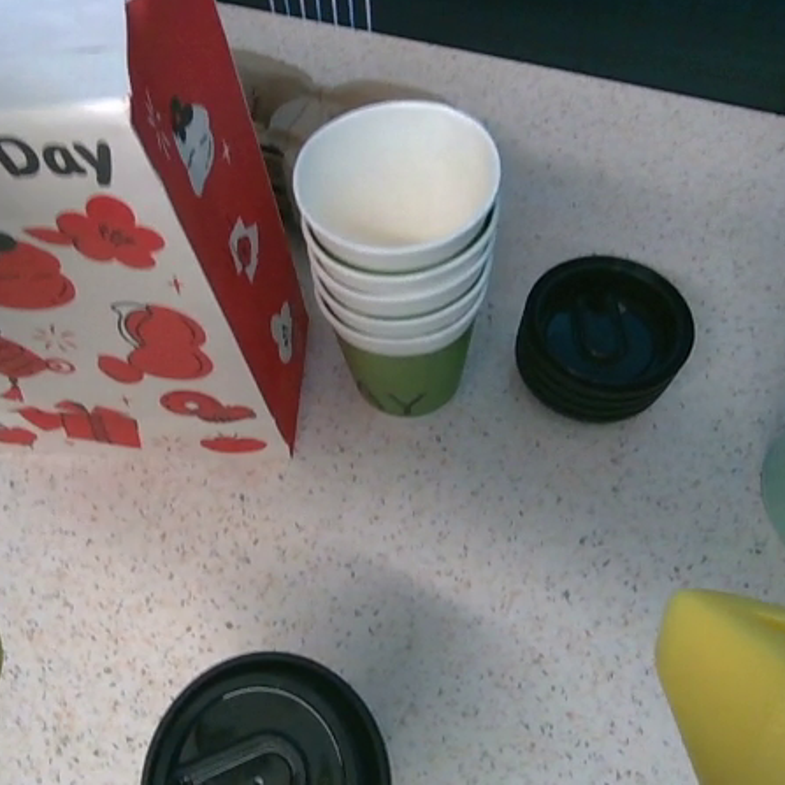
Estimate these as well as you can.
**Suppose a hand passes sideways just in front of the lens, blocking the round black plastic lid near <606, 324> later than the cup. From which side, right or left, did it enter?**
left

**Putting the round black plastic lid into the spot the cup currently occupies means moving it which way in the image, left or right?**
left

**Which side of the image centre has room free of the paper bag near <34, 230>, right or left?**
right

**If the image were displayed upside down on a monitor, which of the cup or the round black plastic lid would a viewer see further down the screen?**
the cup

